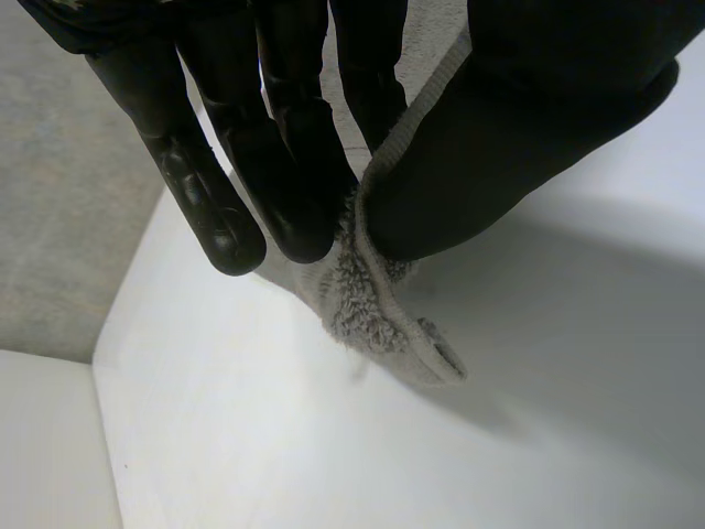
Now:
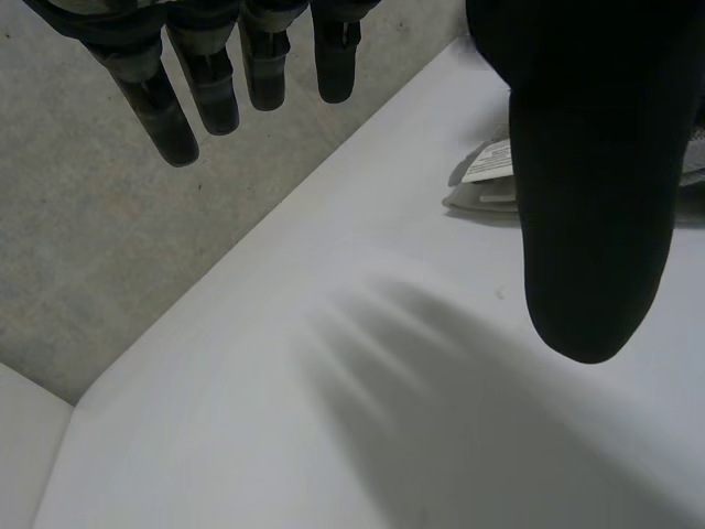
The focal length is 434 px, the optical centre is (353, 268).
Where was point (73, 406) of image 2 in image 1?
[89, 363]
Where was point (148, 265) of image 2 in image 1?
[96, 217]
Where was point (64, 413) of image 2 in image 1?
[85, 371]
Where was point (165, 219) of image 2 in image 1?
[93, 167]
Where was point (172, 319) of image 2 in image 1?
[143, 257]
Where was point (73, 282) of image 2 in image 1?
[33, 257]
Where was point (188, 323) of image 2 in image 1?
[160, 252]
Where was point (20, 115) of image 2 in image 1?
out of view
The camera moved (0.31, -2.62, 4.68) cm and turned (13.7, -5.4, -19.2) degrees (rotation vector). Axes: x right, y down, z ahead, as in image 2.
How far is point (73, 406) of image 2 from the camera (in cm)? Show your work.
Match in image 1: (89, 363)
Lens distortion: small
With the camera's turn undone = (89, 363) rotated by (-13.7, 5.4, 19.2) degrees = (95, 380)
Shift in y = 380 - 406 = -26 px
Pixels from centre = 380 - 268 = 112 px
Depth = (focal length * move down - pixels from centre * move ahead) / shift = (434 * (-2.62) - 112 * 4.68) / (-26) = (-1137.08 - 524.16) / (-26) = -1661.24 / (-26) = 63.9 cm
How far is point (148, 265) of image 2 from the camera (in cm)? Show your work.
Match in image 1: (96, 217)
Lens distortion: small
With the camera's turn undone = (96, 217) rotated by (-13.7, 5.4, 19.2) degrees = (164, 249)
Shift in x = 164 - 148 = 16 px
Pixels from centre = 164 - 353 = -189 px
Depth = (focal length * move right - pixels from centre * move ahead) / shift = (434 * 0.31 - (-189) * 4.68) / 16 = (134.54 - (-884.52)) / 16 = 1019.06 / 16 = 63.7 cm
